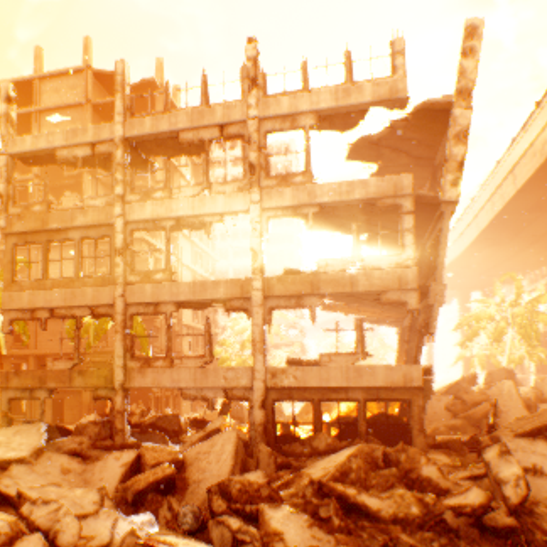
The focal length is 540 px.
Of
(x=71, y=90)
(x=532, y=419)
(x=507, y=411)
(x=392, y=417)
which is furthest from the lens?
(x=71, y=90)

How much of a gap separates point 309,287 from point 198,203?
194 inches

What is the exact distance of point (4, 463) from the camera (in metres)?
15.3

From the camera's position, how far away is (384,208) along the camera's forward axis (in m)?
18.3

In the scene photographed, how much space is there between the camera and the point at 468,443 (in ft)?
62.7

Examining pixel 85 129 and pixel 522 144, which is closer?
pixel 85 129

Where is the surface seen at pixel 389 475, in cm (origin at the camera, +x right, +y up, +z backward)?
(251, -456, -1228)

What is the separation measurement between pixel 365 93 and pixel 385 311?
383 inches

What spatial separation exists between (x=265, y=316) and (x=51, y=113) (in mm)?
38417

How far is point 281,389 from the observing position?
1769 cm

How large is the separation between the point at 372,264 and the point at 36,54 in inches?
1715

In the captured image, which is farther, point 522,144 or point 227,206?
point 522,144

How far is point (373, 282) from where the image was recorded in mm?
17777

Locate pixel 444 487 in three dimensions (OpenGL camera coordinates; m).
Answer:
(3.31, -4.28, -11.00)

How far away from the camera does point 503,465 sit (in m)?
11.5

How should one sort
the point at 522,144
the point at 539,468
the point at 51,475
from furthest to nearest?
1. the point at 522,144
2. the point at 51,475
3. the point at 539,468

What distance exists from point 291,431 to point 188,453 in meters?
8.78

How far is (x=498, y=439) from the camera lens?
45.5 feet

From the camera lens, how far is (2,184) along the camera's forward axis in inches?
800

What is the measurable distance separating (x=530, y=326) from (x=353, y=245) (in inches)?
1348

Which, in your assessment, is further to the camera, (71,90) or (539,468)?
(71,90)

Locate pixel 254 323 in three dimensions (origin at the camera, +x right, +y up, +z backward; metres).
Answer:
(-0.76, -1.71, -17.99)

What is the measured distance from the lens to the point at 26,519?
7.94 metres
